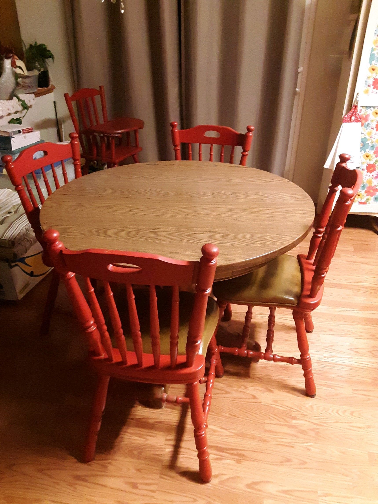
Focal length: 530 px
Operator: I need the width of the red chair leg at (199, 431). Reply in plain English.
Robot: roughly 0.04 metres
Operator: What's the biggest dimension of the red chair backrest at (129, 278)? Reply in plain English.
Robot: My estimate is 0.44 metres.
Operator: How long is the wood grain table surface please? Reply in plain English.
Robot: It's about 0.98 metres long.
